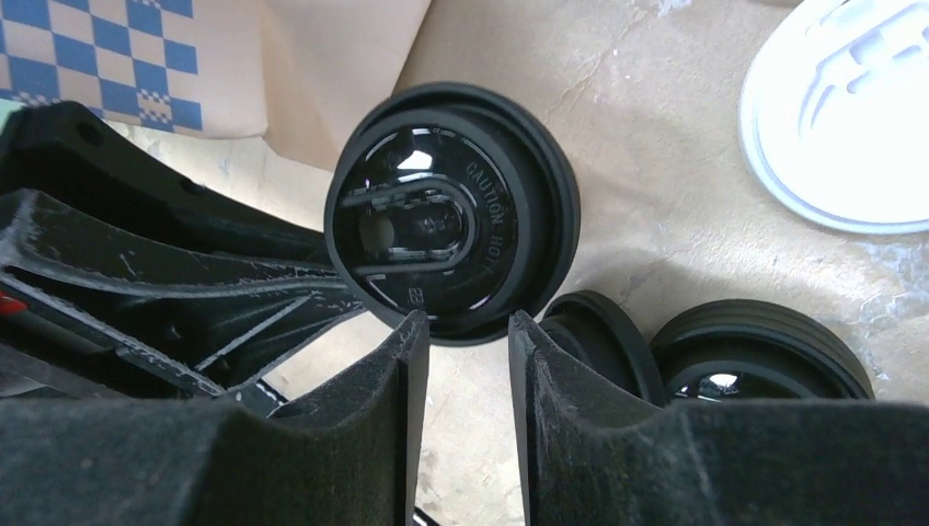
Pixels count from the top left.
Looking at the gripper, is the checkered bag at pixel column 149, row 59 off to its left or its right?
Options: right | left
left
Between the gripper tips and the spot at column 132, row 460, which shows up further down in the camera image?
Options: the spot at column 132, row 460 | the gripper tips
the spot at column 132, row 460
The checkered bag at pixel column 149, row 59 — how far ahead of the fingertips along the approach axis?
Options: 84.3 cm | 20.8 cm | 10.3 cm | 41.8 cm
10.3 cm
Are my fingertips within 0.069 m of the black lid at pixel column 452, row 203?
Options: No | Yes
Yes
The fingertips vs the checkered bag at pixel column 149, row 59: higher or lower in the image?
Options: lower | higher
lower
